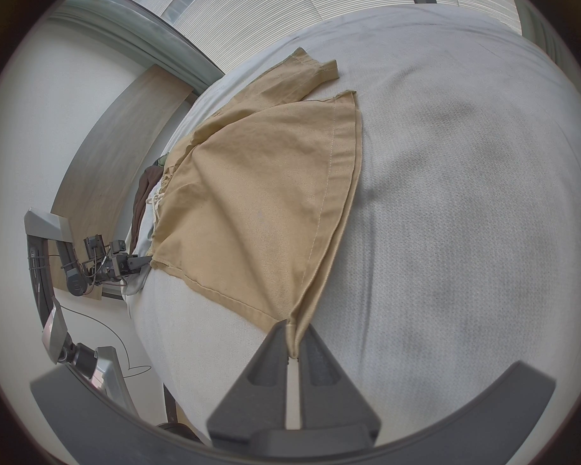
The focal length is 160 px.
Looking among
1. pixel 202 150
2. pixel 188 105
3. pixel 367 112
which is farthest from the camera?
pixel 188 105

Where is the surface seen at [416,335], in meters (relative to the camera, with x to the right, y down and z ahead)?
(0.066, 0.054, 0.064)

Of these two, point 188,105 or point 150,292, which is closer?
point 150,292

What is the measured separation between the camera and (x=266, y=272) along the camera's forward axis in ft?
0.377

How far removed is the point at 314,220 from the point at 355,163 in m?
0.055

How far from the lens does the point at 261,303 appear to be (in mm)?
116

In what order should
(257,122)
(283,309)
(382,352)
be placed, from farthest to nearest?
(257,122), (283,309), (382,352)

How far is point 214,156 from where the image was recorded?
0.605 ft

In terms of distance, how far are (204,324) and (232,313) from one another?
0.174 ft

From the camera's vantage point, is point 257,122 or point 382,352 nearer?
point 382,352

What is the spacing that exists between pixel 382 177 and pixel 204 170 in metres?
0.194

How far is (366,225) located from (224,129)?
197mm

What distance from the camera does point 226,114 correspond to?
20.5cm

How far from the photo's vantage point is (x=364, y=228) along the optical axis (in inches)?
3.92

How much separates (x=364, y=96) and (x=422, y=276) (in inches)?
6.81

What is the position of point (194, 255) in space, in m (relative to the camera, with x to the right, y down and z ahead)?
(-0.118, 0.028, 0.183)

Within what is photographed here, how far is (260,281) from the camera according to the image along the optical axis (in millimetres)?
118

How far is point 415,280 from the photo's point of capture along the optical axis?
7.4 cm

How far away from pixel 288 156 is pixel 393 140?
0.289ft

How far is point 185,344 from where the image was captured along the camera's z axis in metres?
0.162

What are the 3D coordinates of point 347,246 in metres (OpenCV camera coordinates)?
(0.036, 0.009, 0.101)

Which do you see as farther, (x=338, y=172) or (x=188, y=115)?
(x=188, y=115)

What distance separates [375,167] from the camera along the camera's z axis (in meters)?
0.107
